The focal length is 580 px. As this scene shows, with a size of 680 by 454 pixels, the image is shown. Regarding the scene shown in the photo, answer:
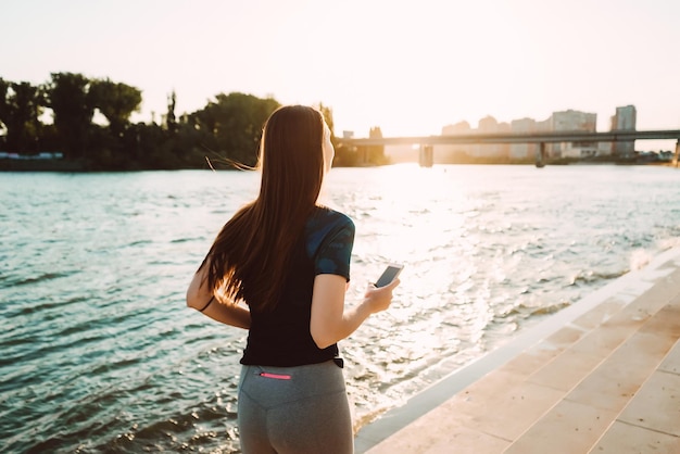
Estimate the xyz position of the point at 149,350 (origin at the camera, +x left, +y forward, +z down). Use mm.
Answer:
(2887, 8797, 1867)

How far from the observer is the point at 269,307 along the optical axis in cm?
191

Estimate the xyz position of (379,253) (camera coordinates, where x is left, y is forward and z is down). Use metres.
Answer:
(-1.29, 18.94, 0.87)

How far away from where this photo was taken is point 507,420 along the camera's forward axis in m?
4.54

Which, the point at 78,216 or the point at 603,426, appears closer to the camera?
the point at 603,426

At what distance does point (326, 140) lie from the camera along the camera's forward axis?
1.94 meters

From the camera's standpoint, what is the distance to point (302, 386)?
187 cm

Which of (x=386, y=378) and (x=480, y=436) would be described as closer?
(x=480, y=436)

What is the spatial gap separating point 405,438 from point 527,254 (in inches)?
580

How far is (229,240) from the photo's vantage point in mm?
2012

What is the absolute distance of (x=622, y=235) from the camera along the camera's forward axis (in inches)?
911

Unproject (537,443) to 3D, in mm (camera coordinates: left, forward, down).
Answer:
(-1374, 4047, 1510)

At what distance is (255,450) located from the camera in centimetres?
194

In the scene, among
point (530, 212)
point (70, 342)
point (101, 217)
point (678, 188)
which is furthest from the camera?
point (678, 188)

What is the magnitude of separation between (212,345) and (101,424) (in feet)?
8.56

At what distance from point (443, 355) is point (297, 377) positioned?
6709 millimetres

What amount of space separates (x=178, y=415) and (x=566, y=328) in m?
4.93

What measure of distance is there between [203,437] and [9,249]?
624 inches

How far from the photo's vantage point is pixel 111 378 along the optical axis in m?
7.71

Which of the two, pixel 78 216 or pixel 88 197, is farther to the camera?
pixel 88 197

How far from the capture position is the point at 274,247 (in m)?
1.88

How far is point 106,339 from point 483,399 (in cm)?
660

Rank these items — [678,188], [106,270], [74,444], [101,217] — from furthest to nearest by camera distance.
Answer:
[678,188], [101,217], [106,270], [74,444]
